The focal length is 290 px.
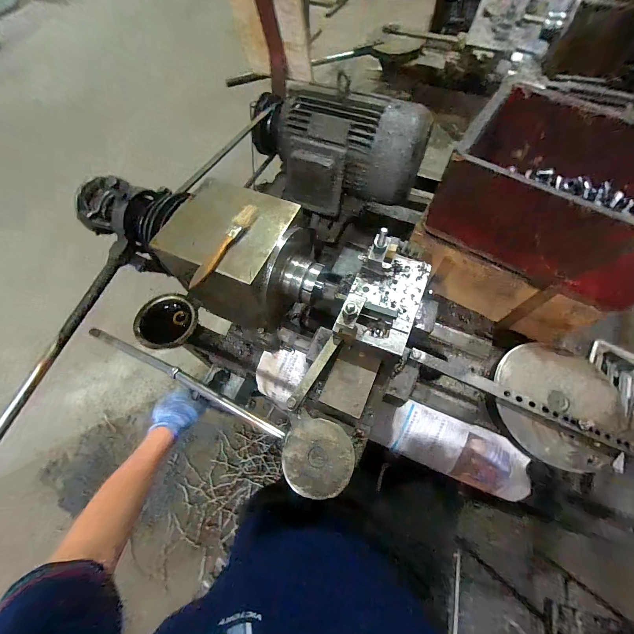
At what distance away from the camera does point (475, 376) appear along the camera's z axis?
0.464 metres

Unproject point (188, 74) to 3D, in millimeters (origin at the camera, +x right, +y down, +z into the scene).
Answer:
(-599, -1127, 1358)

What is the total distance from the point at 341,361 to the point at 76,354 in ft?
4.417

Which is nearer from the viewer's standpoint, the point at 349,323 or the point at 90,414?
the point at 349,323

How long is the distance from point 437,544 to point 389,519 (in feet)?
0.304

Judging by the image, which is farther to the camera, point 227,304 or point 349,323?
point 227,304

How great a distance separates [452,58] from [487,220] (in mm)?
790

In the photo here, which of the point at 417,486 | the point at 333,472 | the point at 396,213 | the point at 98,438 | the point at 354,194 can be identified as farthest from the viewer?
the point at 98,438

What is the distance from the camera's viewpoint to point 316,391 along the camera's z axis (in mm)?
466

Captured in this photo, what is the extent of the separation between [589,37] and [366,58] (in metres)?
0.671

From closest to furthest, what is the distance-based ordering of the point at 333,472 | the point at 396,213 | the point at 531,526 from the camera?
the point at 333,472, the point at 396,213, the point at 531,526

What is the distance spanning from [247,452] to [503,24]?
67.22 inches

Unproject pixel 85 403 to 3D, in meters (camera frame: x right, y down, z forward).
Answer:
(-1.094, 0.409, 1.378)

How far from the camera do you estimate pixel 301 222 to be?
721 millimetres

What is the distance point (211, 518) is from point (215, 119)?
186.2 centimetres

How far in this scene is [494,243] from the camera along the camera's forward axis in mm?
534

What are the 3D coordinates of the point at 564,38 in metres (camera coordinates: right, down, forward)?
(0.690, -0.777, 0.815)

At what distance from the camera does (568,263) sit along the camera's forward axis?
468 millimetres

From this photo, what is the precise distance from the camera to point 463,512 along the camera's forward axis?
43.48 inches

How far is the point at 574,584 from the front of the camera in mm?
868

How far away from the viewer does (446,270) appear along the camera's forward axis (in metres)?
0.610

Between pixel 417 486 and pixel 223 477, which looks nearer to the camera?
pixel 417 486

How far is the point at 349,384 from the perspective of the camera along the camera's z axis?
45.9cm
